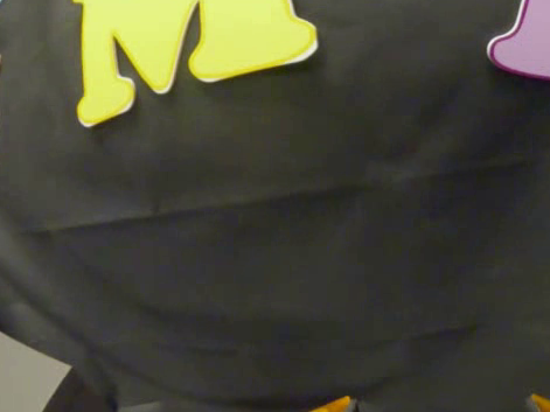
Question: In three-dimensional space, how far apart are the point at (141,353) and the point at (420,236)?
Answer: About 0.684 m, straight-line.

Question: Which is further off, the creased black cloth wall near (439,222) or the point at (540,151)?
Answer: The creased black cloth wall near (439,222), I'd say.

Question: How much distance separates the camera from the point at (361,16)?
Answer: Somewhere near 0.341 m.

Question: Please give distance of the point at (345,64) from the creased black cloth wall near (439,222).
Answer: About 0.245 m.

Question: From the camera, how far is the point at (141,353)?
Answer: Close to 0.785 m.

Question: Using depth, how far is the point at (361,16) from the point at (215,151)?
Answer: 0.233 m

